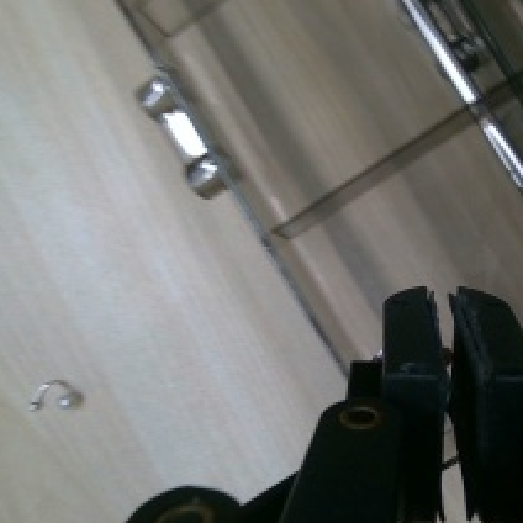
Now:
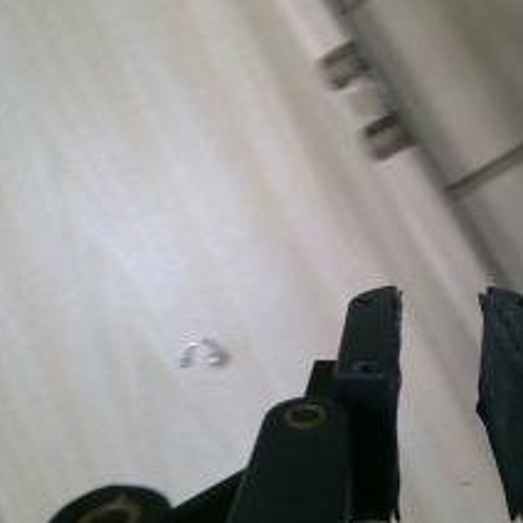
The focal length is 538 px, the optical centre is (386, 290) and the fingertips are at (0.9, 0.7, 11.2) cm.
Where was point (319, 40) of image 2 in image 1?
[143, 64]
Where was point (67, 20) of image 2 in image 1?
out of view
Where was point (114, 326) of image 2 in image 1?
out of view
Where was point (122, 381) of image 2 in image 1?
out of view
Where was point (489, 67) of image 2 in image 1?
[347, 82]
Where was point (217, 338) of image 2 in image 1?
[68, 379]
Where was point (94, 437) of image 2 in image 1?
out of view
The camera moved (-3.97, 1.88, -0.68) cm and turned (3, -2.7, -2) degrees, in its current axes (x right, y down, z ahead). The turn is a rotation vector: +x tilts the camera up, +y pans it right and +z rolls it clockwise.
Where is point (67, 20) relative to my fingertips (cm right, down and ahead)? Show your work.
Match in image 1: out of view, so can't triangulate
Depth ~ 20.5 cm
Right of the camera ~ -12.3 cm
Down from the camera ~ -10.4 cm
Offset = (right, down, depth) - fingertips = (-12.3, -10.4, 20.5) - (0.9, 0.7, 11.2) = (-13.2, -11.1, 9.3) cm
Between the fingers? no
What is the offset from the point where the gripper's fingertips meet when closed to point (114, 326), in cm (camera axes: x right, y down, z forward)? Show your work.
Match in image 1: out of view, so can't triangulate
Depth ~ 19.2 cm
Right of the camera = (x - centre x) * depth / focal length = (114 - 386) * 19.2 / 538 = -9.7 cm
Down from the camera = (y - centre y) * depth / focal length = (326 - 290) * 19.2 / 538 = 1.3 cm
Offset = (right, down, depth) - fingertips = (-9.7, 1.3, 19.2) - (0.9, 0.7, 11.2) = (-10.6, 0.6, 8.0) cm
Between the fingers? no
